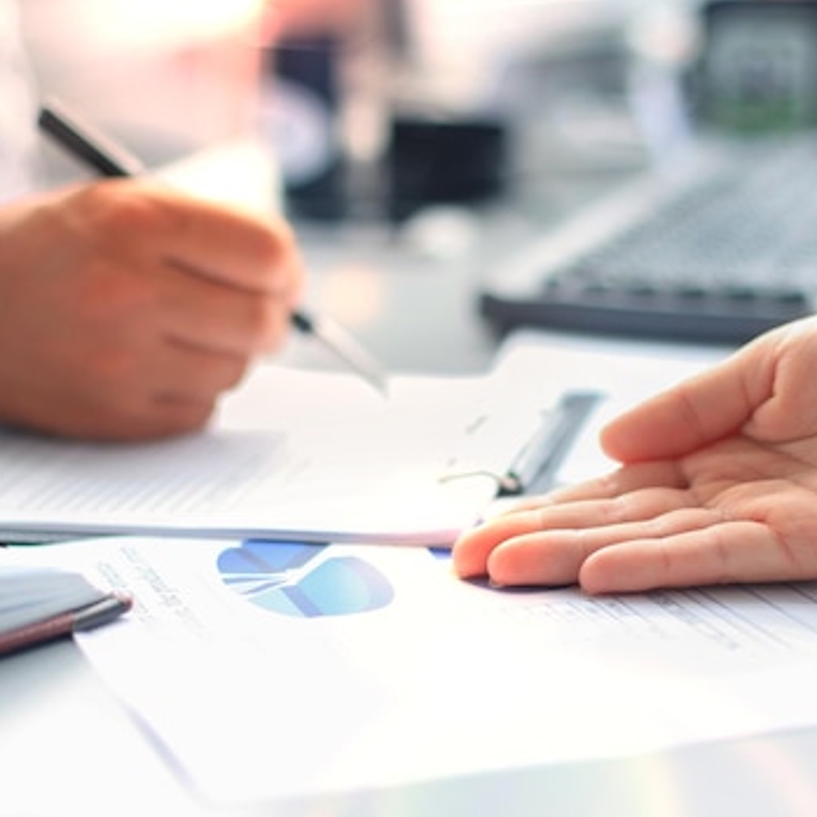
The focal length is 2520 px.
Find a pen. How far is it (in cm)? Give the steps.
Location: (134, 169)
Edge pixels: (40, 108), (385, 382)
Apparent size = √((385 - 40)² + (382 - 108)²) = 441 px
Physical size ≈ 14.3 cm
Depth = focal length × physical size / apparent size = 2520 × 14.3 / 441 = 81.7 cm
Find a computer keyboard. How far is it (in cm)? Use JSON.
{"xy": [729, 242], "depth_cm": 99.3}
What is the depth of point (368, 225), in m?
1.11
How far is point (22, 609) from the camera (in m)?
0.63
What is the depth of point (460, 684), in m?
0.60
